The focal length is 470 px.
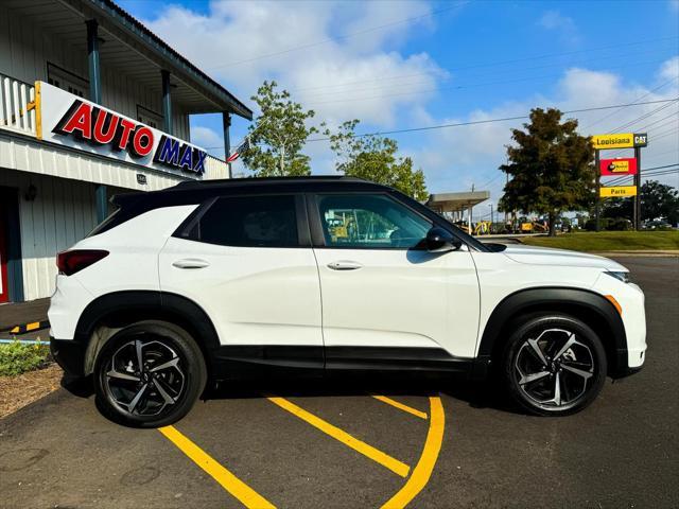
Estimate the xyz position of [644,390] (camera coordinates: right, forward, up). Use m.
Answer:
(2.79, 4.28, -1.25)

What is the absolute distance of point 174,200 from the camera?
3744 millimetres

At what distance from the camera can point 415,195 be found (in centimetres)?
3675

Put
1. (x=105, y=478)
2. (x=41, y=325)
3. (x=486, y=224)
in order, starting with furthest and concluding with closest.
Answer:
(x=486, y=224) → (x=41, y=325) → (x=105, y=478)

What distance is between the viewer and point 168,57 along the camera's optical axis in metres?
11.7

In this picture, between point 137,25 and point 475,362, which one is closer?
point 475,362

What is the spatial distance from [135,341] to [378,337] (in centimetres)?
184

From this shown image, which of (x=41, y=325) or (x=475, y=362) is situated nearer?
(x=475, y=362)

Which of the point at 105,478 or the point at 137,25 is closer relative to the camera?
the point at 105,478

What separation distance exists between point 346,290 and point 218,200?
1.26m

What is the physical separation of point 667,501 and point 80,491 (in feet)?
11.0

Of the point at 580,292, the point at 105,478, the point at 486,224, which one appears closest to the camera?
the point at 105,478

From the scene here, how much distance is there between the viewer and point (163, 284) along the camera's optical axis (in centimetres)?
351

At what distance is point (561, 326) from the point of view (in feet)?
11.5

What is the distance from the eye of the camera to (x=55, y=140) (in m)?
8.36

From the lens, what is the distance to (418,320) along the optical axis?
11.4 feet

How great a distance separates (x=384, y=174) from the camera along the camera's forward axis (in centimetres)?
2938

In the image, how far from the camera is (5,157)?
745 cm

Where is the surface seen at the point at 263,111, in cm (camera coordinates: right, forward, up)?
(-375, 2311, 705)

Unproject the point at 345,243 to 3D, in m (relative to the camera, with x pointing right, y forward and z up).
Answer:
(0.04, 3.57, 0.08)

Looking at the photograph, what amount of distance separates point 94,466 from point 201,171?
11820mm

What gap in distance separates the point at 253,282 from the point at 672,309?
26.5 ft

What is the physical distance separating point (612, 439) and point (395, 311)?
5.80ft
